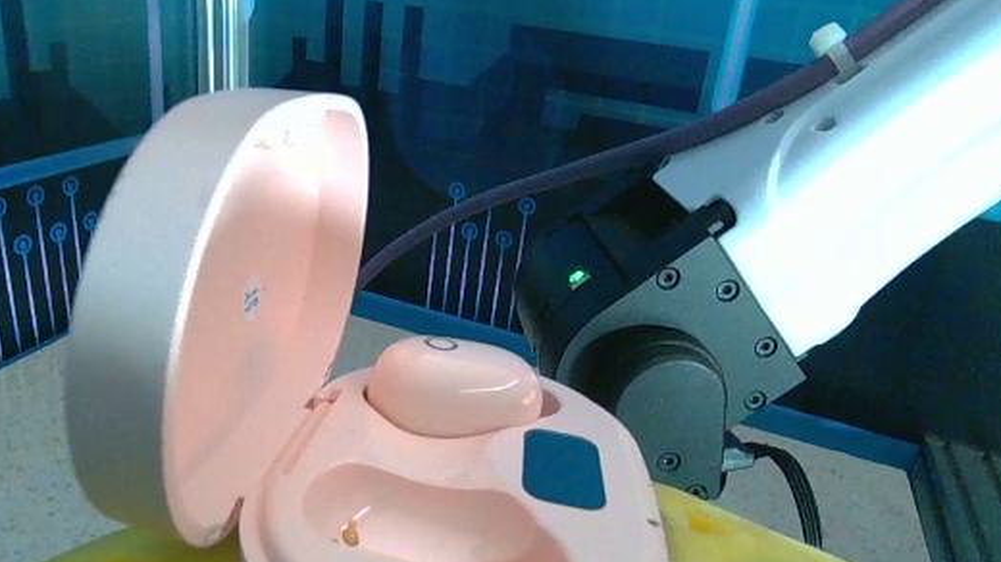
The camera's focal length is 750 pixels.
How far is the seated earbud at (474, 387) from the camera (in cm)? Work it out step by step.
Physical size: about 2.0 cm
Edges: (366, 387), (541, 387)
Apparent size = 541 - 366 = 175 px
Distance = focal length * physical size / apparent size = 750 * 2.0 / 175 = 8.6 cm
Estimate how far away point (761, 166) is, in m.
0.201
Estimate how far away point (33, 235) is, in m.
0.645
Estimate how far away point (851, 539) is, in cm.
51.4
